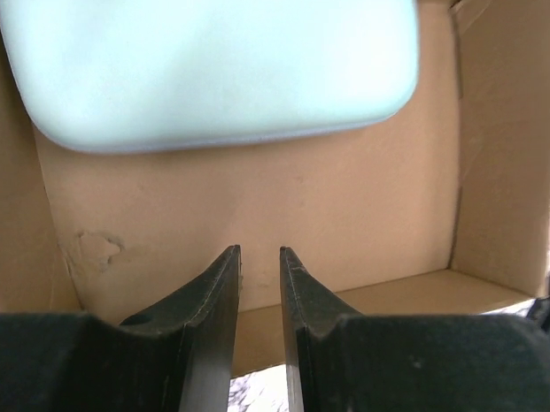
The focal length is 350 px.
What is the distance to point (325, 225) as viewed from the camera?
219 mm

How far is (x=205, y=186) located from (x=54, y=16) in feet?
0.327

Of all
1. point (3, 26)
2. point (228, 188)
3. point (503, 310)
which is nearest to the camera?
point (3, 26)

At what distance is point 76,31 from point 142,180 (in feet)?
0.254

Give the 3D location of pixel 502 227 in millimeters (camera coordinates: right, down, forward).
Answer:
(143, 14, 217)

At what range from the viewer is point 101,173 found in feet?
0.587

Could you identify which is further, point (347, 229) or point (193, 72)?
point (347, 229)

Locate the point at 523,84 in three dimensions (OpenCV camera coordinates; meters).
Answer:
(0.138, -0.067, 0.191)

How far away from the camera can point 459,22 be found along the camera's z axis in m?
0.218

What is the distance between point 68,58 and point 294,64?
0.286 ft

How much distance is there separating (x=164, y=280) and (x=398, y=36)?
0.174 m

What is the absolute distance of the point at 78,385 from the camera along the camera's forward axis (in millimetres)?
34

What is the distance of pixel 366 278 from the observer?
234mm

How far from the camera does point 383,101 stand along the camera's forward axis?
0.164 m

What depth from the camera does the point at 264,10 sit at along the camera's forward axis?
0.463 ft

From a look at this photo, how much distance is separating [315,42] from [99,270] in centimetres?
15.8

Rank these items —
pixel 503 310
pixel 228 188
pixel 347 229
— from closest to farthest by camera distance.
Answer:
pixel 228 188, pixel 347 229, pixel 503 310

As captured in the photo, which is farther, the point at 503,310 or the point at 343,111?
the point at 503,310

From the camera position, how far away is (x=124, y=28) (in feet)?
0.425

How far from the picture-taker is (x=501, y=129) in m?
0.208

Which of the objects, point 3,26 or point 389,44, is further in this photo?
point 389,44

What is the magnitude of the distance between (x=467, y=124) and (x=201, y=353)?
0.230 meters

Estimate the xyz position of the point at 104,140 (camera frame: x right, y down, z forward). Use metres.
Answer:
(-0.068, -0.026, 0.138)
